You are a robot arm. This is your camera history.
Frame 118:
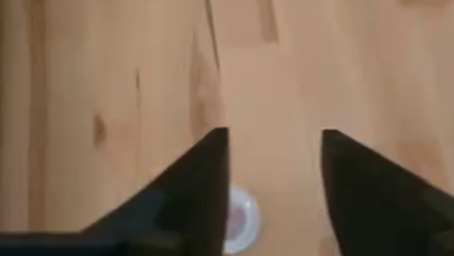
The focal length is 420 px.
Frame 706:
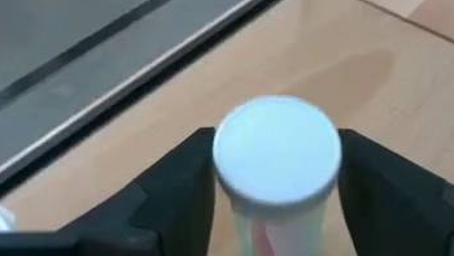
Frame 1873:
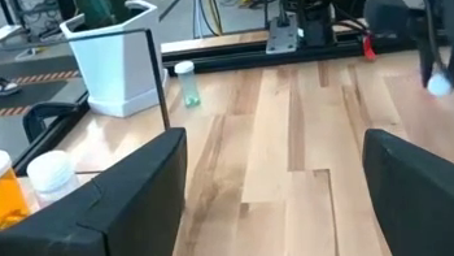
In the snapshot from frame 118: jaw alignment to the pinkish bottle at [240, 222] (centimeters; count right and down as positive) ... -0.9, 11.8
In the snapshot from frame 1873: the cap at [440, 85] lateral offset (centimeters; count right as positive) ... 22.1
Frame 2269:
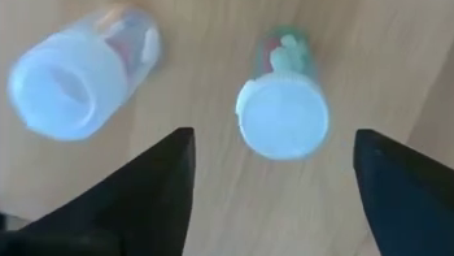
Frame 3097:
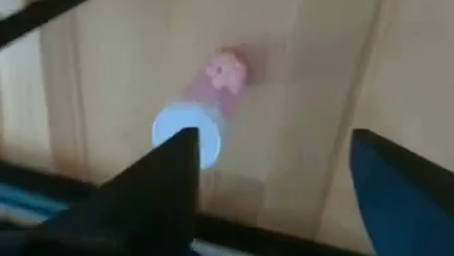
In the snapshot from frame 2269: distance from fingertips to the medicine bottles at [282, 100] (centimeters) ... 1.6
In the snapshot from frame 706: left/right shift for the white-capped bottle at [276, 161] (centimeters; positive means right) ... -0.2
